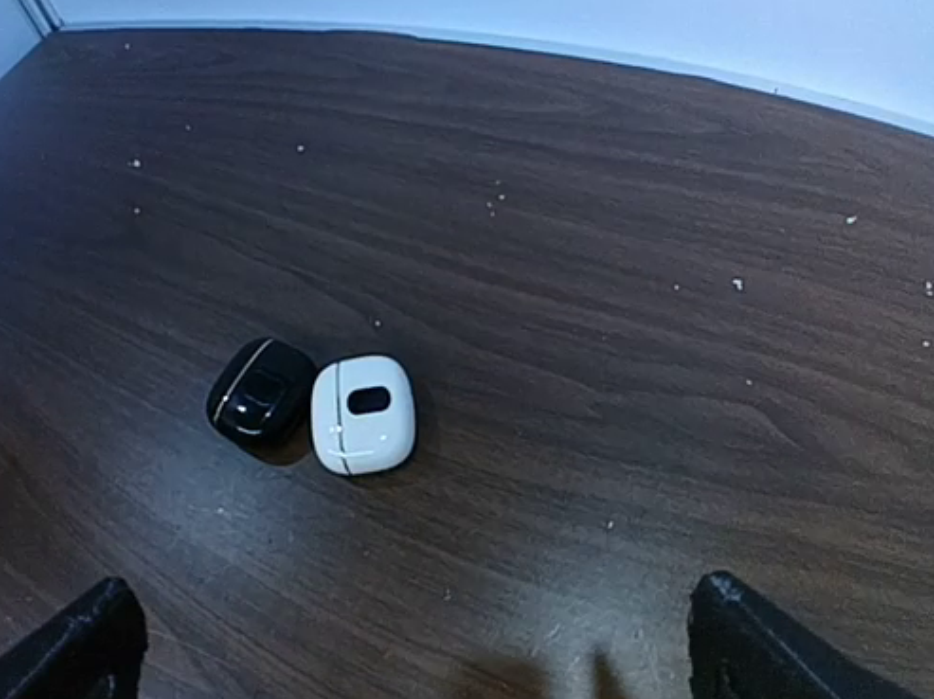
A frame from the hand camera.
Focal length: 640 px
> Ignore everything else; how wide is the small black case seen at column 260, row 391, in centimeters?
around 4.3 cm
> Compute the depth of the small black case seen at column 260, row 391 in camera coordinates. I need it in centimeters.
around 28.5 cm
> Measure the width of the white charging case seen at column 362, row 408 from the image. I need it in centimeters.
around 4.4 cm
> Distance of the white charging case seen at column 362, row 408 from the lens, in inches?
around 10.6 in
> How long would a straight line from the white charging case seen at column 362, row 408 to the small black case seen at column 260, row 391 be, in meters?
around 0.051 m
